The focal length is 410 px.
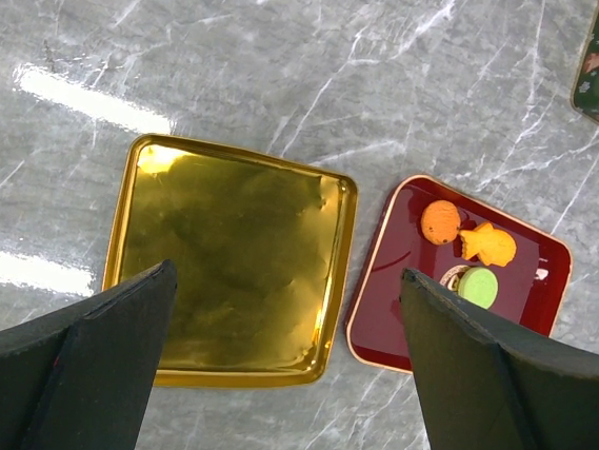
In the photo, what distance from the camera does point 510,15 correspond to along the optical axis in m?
0.390

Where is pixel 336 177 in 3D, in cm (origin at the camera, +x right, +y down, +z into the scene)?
(3.0, -3.8, 33.5)

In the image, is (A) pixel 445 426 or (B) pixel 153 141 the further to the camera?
(B) pixel 153 141

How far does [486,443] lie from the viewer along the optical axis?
0.078 meters

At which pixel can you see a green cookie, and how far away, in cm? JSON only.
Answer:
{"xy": [479, 285], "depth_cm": 39.4}

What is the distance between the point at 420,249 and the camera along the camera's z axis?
375 mm

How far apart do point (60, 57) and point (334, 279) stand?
0.252 meters

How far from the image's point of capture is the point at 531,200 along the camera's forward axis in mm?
424

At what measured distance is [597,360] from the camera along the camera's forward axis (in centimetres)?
6.9

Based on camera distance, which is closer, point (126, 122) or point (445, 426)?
point (445, 426)

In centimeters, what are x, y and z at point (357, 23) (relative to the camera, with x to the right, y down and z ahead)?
(4.7, -16.4, 33.4)

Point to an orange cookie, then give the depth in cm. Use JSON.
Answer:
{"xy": [440, 221], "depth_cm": 37.3}

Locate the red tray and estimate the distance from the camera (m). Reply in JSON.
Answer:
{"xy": [388, 318], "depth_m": 0.370}

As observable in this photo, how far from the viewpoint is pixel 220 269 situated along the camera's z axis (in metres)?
0.313

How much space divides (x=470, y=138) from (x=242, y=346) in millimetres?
279

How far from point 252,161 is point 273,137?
1.02 inches

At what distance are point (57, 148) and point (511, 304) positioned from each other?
430 mm

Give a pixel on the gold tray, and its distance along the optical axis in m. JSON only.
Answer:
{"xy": [232, 245], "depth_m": 0.314}

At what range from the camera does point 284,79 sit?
317 millimetres

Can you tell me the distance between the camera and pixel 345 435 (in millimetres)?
371

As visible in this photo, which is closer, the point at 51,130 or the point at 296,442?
the point at 51,130
